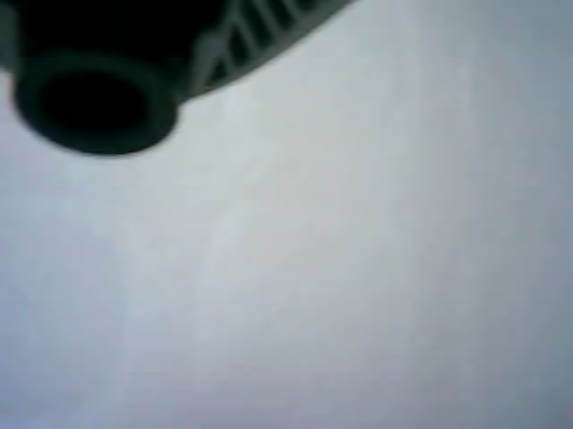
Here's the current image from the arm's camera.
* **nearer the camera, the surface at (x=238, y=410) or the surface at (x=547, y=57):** The surface at (x=547, y=57).
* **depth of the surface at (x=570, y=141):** 0.235 metres.
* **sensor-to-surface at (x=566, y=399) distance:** 0.263 metres.
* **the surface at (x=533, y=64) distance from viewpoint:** 0.228 metres.
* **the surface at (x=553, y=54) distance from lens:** 0.227 metres.
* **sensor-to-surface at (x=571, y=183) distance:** 0.239 metres.
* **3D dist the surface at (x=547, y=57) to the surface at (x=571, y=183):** 0.074 metres.
